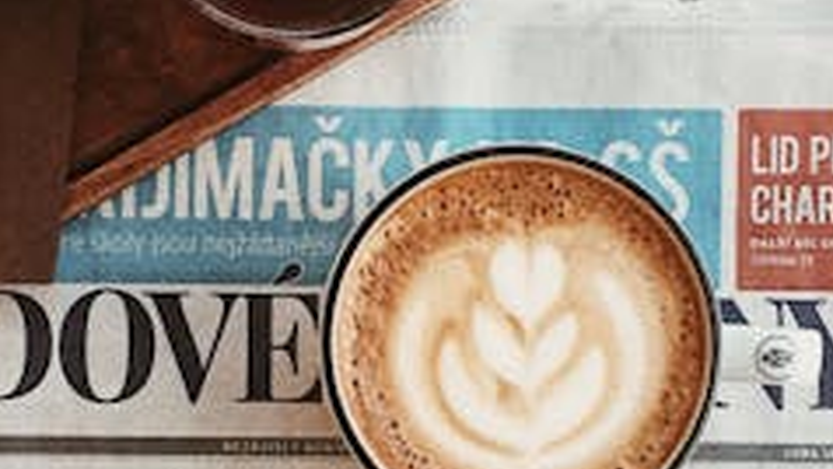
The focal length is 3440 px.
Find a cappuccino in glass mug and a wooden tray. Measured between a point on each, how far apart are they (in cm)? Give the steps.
Cappuccino in glass mug: pixel (530, 344), depth ≈ 77.7 cm
Wooden tray: pixel (138, 29), depth ≈ 79.3 cm
Gap in the image plane ≈ 11.5 cm
Depth gap = 79.3 − 77.7 = 1.6 cm
Straight-line distance = √(gap in the image plane² + depth gap²) = √(11.5² + 1.6²) = 11.6 cm
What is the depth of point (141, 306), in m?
0.805
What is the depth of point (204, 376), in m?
0.805
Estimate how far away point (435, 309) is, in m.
0.778
